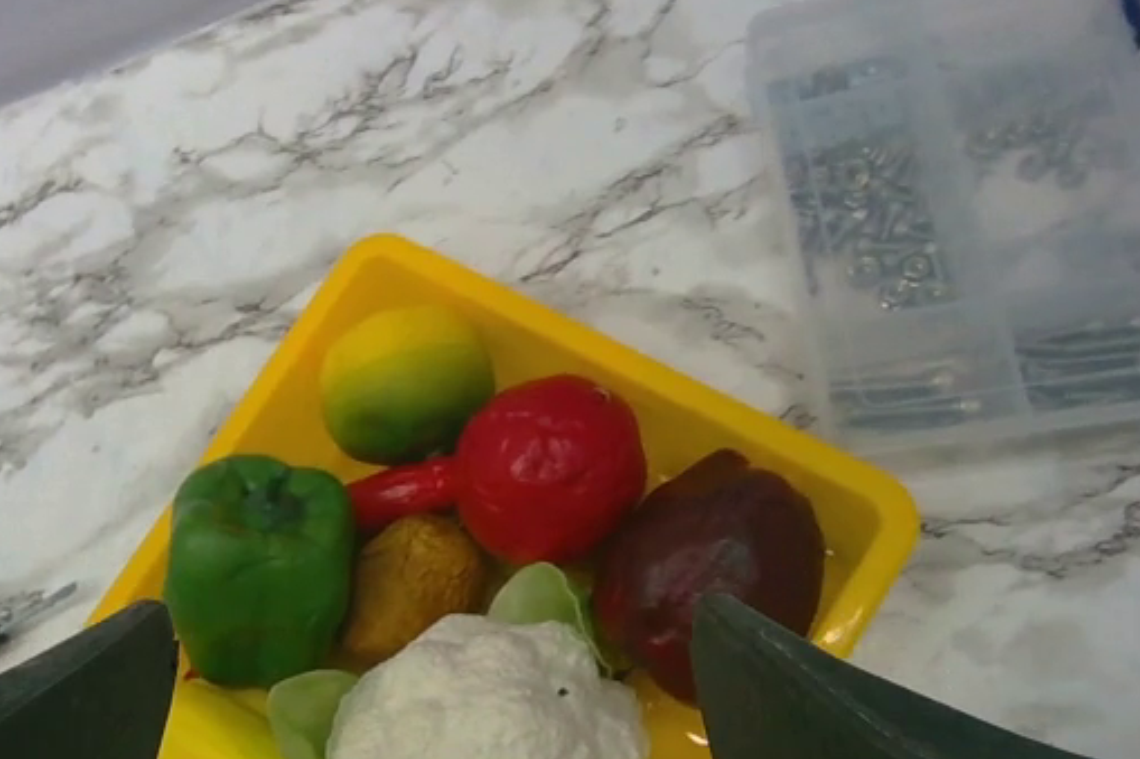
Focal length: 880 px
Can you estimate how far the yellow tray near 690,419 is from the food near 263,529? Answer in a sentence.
The distance from the food near 263,529 to the yellow tray near 690,419 is 158 mm.

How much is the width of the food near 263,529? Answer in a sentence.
Side to side, the width of the food near 263,529 is about 62 mm.

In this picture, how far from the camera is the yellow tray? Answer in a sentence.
Seen from the camera, the yellow tray lies at a depth of 317 mm.

